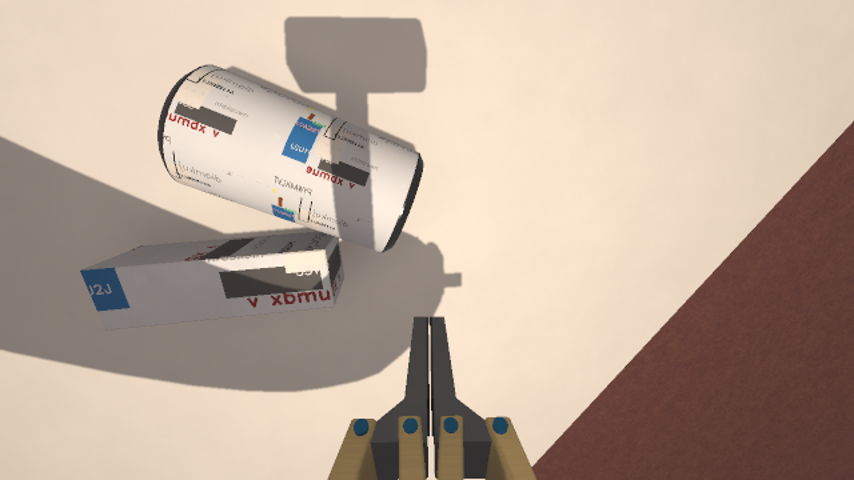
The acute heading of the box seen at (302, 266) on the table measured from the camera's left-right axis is 3 degrees.
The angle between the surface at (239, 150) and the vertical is 87 degrees.
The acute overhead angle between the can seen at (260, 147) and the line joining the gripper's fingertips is 23 degrees.
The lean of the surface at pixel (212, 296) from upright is 90 degrees.
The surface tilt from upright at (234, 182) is 62 degrees.
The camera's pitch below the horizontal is 72 degrees.
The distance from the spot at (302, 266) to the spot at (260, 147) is 71 millimetres.
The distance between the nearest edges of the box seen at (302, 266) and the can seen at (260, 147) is 7 millimetres.
